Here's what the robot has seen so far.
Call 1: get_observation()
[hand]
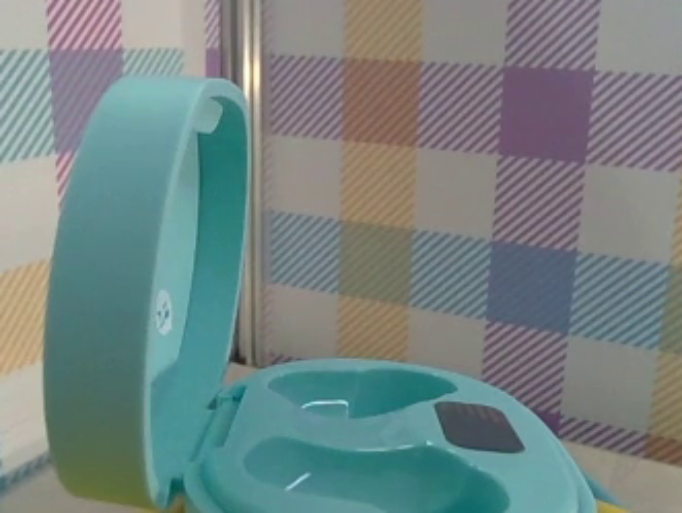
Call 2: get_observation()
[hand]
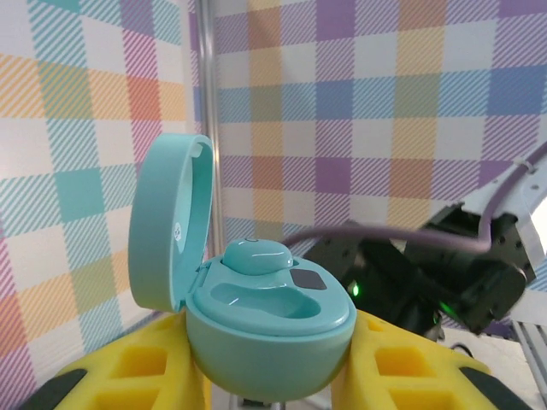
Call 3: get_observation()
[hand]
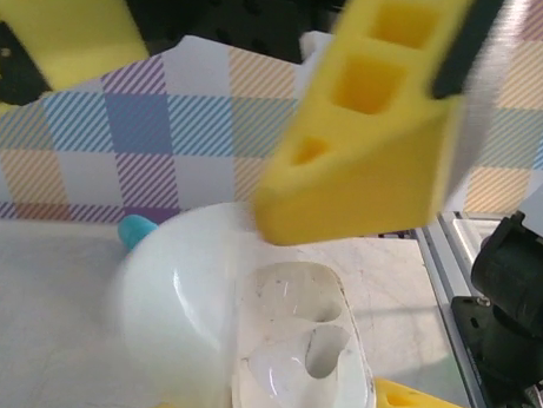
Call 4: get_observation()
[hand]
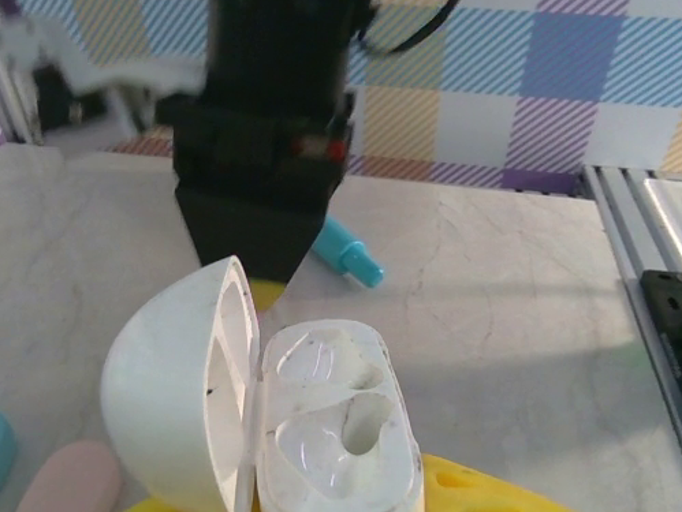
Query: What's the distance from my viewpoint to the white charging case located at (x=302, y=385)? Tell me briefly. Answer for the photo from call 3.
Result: 6.2 cm or so.
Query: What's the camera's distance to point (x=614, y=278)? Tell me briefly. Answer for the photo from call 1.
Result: 78.0 cm, roughly.
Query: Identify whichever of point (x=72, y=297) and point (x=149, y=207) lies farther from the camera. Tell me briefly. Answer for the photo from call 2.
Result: Point (x=72, y=297) is further.
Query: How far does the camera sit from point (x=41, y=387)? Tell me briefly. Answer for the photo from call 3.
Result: 41.1 cm.
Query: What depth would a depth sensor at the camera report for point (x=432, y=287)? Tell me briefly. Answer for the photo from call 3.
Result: It's 53.2 cm away.
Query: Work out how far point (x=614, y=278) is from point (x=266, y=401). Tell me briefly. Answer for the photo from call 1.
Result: Estimated: 74.0 cm.
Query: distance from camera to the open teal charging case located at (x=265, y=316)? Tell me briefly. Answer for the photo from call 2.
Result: Looks like 6.4 cm.
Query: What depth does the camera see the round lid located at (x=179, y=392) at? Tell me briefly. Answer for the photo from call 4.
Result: About 5.6 cm.
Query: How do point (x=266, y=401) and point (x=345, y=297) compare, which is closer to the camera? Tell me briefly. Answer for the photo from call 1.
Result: The nearer one is point (x=266, y=401).
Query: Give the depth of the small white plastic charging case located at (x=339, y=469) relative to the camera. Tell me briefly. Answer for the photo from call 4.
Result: About 6.2 cm from the camera.
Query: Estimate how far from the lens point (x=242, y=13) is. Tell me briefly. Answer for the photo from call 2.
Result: I'd say 82.5 cm.
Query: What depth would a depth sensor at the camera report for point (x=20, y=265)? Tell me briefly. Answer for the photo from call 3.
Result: It's 57.4 cm away.
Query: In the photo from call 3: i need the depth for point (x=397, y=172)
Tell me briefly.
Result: Its depth is about 7.7 cm.
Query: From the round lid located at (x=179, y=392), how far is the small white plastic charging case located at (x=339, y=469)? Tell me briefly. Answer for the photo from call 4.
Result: It comes to 2.1 cm.
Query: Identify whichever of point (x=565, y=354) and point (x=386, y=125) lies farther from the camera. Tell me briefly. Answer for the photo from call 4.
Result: The more distant is point (x=386, y=125).
